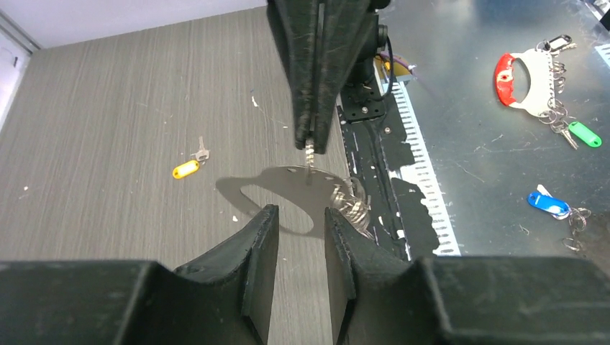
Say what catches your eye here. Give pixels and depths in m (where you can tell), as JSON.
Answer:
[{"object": "blue tag", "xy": [547, 203], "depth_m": 0.431}, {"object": "keyring", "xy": [288, 185]}, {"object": "yellow-headed key", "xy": [186, 170], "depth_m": 0.542}, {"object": "red-and-white key holder", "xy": [521, 80], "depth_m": 0.534}, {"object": "green tag", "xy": [585, 134], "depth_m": 0.470}]

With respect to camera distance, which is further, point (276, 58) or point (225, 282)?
point (276, 58)

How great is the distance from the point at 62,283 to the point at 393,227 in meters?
0.452

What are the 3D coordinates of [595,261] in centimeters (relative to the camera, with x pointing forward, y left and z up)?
(39.5, -37.3, -11.1)

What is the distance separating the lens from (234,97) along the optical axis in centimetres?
60.8

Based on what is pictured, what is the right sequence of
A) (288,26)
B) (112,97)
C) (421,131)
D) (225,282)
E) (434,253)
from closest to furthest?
(225,282), (288,26), (434,253), (421,131), (112,97)

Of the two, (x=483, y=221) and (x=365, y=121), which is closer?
(x=483, y=221)

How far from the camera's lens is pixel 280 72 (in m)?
0.622

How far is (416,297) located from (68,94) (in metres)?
0.856

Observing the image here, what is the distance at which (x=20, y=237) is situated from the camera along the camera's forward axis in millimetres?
531

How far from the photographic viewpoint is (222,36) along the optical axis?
69.5 centimetres

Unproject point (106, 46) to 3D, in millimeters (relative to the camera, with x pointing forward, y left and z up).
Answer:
(735, 475, 307)

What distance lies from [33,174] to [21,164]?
1.76 inches

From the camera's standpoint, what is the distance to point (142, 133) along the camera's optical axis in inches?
23.56

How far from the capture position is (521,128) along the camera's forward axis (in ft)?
1.621

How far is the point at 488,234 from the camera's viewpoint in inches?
16.91

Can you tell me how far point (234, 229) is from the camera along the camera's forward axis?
0.485m

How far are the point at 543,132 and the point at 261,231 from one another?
0.551 meters
